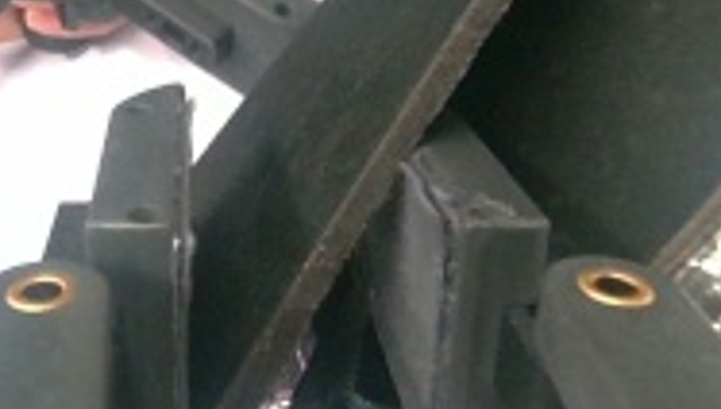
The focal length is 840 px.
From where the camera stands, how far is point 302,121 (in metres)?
0.096

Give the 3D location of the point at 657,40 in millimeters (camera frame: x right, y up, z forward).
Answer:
(31, 18, 94)

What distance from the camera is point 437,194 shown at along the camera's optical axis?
79 mm

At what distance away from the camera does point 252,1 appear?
0.159 metres

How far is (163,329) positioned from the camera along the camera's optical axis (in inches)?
2.91

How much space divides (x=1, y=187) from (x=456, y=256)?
0.623 ft

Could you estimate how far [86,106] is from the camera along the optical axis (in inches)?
9.20

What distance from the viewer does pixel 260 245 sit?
8.9cm

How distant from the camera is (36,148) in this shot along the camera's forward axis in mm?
232

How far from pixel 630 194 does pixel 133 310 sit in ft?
0.169

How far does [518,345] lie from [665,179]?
2.7 centimetres

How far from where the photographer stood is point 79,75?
9.65 inches

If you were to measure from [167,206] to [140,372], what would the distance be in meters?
0.015

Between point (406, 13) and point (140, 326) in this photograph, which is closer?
point (140, 326)

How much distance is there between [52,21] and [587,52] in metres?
0.183

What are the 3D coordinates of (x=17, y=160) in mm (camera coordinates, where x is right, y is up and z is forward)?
(-100, 12, 234)

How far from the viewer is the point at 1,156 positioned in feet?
0.782

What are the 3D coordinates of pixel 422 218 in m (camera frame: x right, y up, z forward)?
(0.005, -0.001, 0.080)

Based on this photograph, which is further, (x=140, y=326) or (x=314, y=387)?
(x=314, y=387)

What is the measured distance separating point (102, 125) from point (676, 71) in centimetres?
16.8

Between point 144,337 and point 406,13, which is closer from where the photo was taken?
point 144,337
